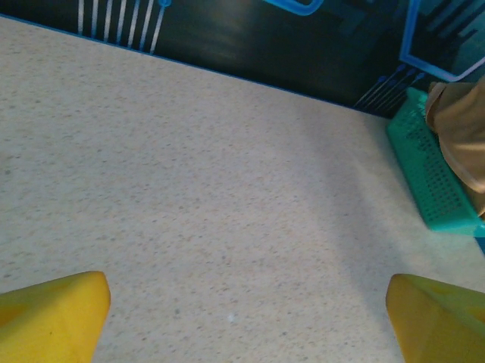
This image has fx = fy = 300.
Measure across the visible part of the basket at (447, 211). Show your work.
Real size ≈ 9.3 cm
Opposite edges: (406, 179), (445, 162)
Size in pixels = √((445 - 406)² + (179 - 162)²) = 43 px
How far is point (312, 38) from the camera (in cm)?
54.8
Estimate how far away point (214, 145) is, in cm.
45.7
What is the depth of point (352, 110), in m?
0.713
